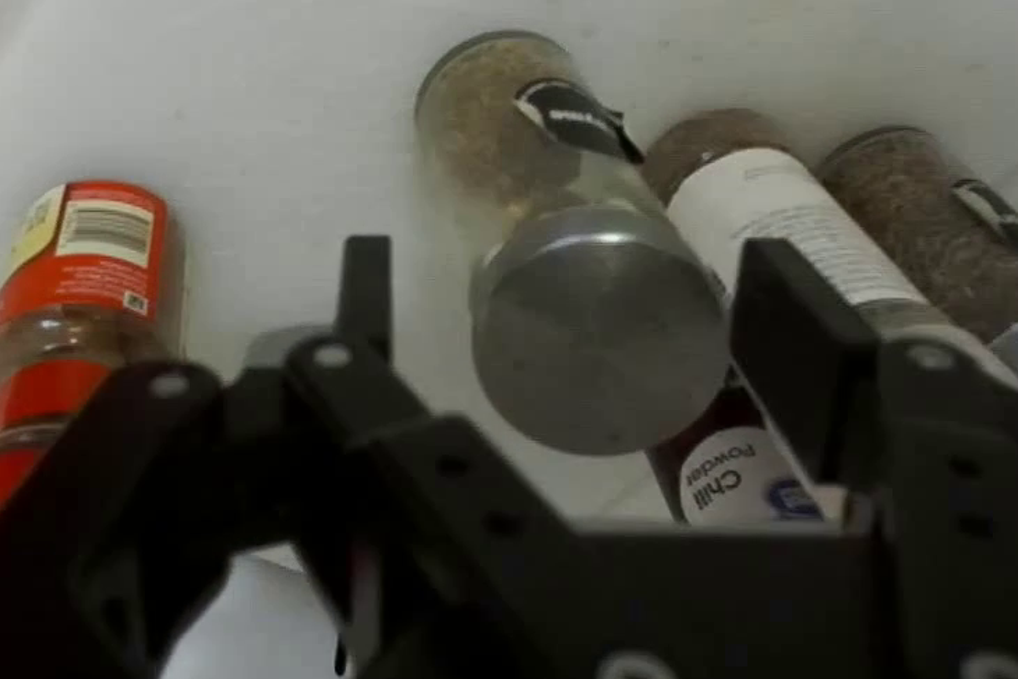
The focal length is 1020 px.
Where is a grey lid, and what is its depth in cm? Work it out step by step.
Pixel: (600, 331)
Edge pixels: (577, 207), (618, 454)
Span in the image = √((618 - 577)² + (454 - 207)²) = 250 px
True span ≈ 4.5 cm
Distance = focal length · true span / span in the image = 1020 · 4.5 / 250 = 18.4 cm
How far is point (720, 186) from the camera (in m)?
0.24
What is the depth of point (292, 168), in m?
0.26
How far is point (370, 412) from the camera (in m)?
0.11
